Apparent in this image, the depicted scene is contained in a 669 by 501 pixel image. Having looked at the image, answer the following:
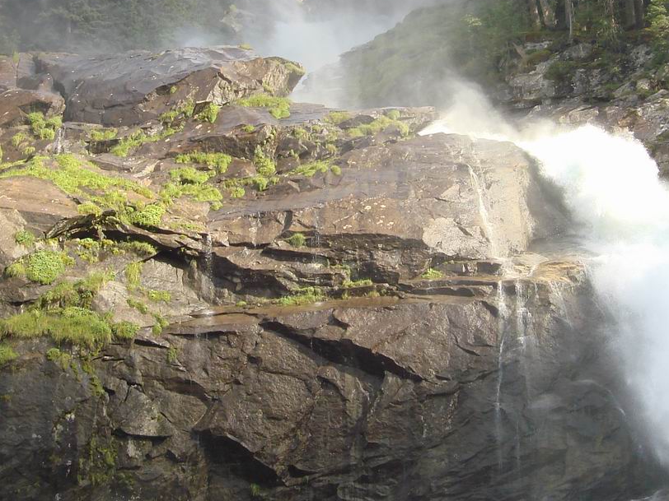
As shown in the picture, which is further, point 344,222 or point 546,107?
point 546,107

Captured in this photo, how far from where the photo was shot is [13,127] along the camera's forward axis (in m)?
30.8

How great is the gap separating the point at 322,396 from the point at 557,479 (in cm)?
579

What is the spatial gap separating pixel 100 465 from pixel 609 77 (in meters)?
22.0

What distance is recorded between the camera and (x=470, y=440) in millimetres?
22046

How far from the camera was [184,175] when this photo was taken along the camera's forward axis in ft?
88.7

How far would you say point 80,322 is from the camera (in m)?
22.0

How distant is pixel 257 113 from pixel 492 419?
42.3 feet

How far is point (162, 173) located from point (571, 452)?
13475 millimetres

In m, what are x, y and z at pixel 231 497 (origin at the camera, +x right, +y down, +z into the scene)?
(-2.29, 5.50, 21.80)

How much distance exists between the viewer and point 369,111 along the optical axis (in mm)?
30638

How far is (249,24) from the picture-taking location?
57.3 meters

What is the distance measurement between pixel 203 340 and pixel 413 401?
5.05 meters

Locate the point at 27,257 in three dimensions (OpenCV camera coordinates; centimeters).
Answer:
(-727, 13, 2278)

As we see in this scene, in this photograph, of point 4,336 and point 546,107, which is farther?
point 546,107

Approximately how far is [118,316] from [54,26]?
2742cm

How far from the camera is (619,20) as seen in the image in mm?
35777

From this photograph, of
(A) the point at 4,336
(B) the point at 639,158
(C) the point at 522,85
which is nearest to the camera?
(A) the point at 4,336

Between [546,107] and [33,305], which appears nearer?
[33,305]

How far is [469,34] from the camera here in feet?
127

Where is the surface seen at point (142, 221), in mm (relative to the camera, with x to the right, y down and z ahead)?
(-4829, -748, 24012)

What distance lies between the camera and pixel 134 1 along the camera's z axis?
4756cm

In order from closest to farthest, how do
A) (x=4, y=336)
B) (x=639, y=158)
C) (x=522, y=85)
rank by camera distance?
(x=4, y=336) < (x=639, y=158) < (x=522, y=85)
